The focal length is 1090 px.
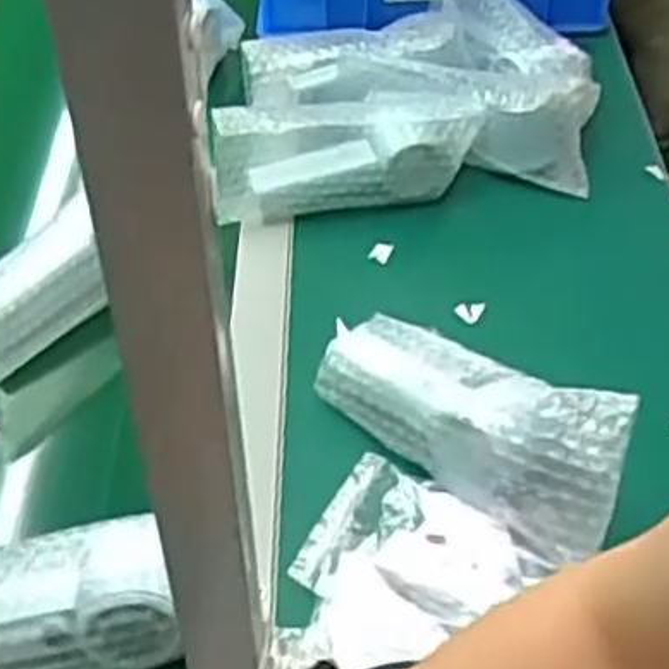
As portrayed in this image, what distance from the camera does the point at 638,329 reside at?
2.867 feet

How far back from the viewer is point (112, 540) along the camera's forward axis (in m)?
0.583

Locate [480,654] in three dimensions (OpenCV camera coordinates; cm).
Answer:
(4.9, 10.8, 38.1)

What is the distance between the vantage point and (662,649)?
0.361 meters

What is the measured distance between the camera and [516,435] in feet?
2.013

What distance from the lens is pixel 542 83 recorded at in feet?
2.864

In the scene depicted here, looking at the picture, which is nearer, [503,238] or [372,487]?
[372,487]

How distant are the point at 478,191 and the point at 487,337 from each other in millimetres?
119

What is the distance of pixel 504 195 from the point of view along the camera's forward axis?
2.876 feet

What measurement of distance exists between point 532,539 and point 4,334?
14.47 inches

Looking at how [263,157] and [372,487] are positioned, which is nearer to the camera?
[372,487]

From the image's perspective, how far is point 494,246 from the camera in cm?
85.5

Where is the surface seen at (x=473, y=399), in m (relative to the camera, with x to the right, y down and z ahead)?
(0.078, 0.037, 0.636)

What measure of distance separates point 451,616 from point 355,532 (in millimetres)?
78

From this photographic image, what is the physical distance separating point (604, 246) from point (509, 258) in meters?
0.077

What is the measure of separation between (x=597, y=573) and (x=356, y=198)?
50.9 centimetres

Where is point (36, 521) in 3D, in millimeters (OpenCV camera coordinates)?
(-221, 139, 794)

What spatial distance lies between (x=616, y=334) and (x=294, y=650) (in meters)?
0.403

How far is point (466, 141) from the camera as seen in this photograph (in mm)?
848

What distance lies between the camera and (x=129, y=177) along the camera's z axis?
0.728 meters
